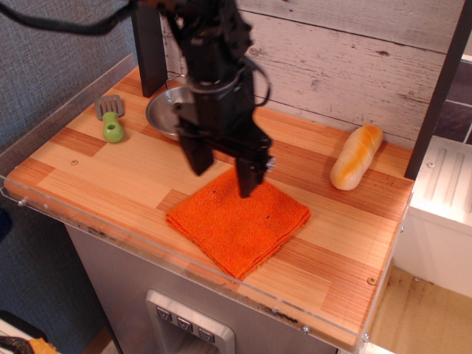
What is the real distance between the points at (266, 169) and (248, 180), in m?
0.02
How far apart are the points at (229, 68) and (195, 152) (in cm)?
9.7
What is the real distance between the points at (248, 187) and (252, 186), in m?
0.02
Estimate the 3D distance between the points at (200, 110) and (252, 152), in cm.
5.3
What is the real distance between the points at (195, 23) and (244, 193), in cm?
14.5
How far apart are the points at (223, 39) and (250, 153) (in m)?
0.09
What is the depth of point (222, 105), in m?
0.34
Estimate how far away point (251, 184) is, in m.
0.38
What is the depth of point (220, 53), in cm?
31.4
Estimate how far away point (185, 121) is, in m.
0.39
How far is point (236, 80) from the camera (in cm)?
33.5
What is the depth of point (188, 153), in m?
0.41
